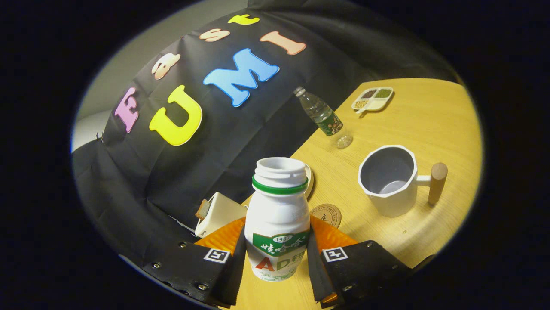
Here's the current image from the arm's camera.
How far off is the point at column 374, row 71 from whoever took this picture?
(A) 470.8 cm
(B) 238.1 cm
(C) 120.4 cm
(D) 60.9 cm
D
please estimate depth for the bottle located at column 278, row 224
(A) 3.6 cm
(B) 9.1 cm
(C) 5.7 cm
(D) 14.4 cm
B
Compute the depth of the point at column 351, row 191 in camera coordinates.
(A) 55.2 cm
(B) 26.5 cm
B
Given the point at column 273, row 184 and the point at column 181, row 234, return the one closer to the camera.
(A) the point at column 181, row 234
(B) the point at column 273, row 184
B
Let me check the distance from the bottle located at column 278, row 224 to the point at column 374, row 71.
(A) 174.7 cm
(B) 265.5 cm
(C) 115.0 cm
C
